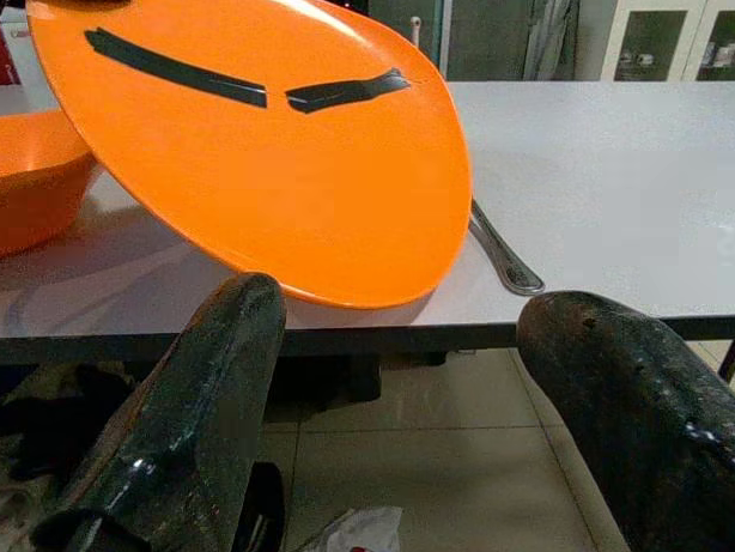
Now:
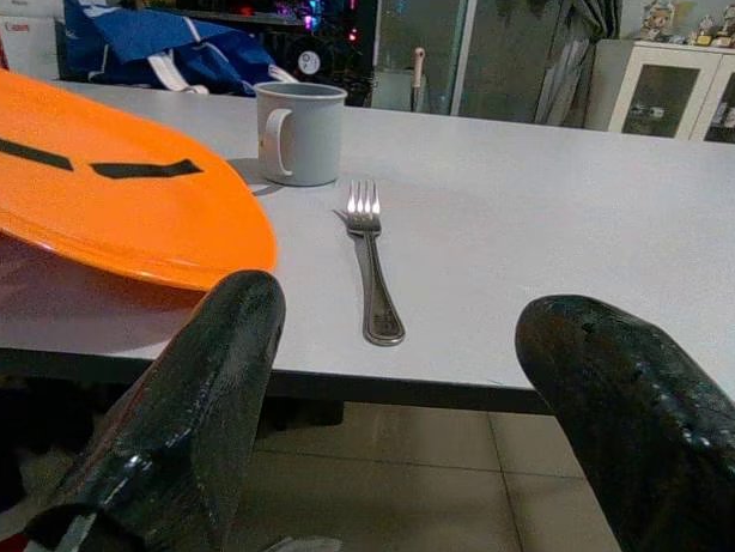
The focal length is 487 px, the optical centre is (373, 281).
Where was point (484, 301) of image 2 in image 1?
[602, 251]
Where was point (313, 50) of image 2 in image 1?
hidden
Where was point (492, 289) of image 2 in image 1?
[603, 239]
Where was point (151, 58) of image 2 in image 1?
hidden
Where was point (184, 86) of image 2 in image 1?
hidden
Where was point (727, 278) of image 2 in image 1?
out of view
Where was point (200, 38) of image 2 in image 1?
hidden
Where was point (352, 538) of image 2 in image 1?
[412, 503]
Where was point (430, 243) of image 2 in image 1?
[523, 204]
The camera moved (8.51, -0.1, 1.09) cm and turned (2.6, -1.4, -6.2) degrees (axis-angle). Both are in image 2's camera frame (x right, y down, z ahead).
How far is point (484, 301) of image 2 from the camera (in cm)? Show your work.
Same point in image 1: (602, 251)
Lens distortion: small
With the camera's turn undone = (602, 251) rotated by (-2.6, 1.4, 6.2) degrees = (617, 299)
Shift in x = 617 - 484 = 133 px
Pixels from centre = 617 - 373 = 244 px
Depth = (focal length * move right - pixels from centre * move ahead) / shift = (487 * 8.51 - 244 * 1.09) / 133 = (4144.37 - 265.96) / 133 = 3878.41 / 133 = 29.2 cm
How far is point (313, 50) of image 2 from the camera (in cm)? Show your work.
Same point in image 1: hidden, so can't triangulate
Depth ≈ 103.6 cm
